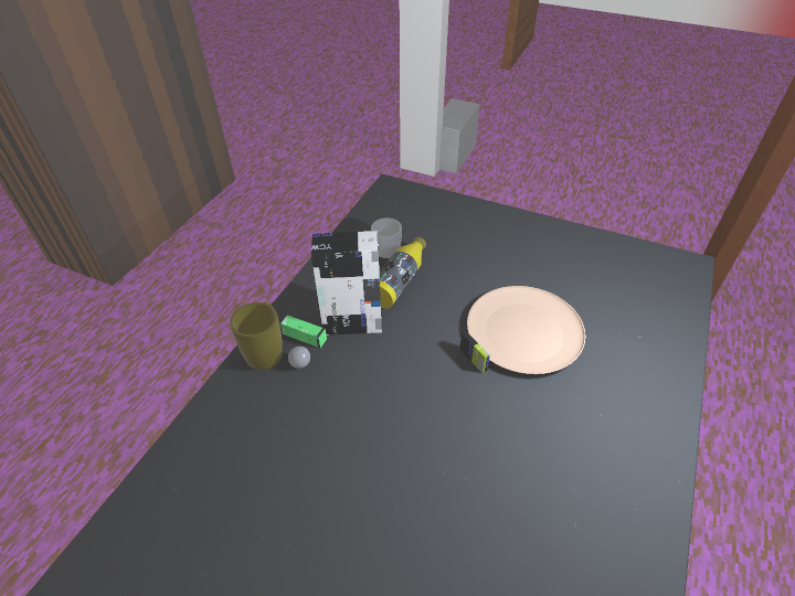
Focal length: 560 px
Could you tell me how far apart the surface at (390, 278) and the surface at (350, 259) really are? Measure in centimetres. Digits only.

17

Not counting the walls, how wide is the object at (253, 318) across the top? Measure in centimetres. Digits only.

7

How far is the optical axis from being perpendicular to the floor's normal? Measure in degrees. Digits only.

46

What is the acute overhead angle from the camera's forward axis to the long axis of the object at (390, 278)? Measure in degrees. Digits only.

28

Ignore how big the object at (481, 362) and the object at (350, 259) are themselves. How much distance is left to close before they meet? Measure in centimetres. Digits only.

15

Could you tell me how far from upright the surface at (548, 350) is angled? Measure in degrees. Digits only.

90

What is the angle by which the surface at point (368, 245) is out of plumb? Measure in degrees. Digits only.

89

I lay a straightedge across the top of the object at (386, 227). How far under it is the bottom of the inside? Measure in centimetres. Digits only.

6

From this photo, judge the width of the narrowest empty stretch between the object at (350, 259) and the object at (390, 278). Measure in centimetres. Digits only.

1

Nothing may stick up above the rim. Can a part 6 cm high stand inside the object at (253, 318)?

Yes

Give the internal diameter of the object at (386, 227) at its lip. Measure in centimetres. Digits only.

6

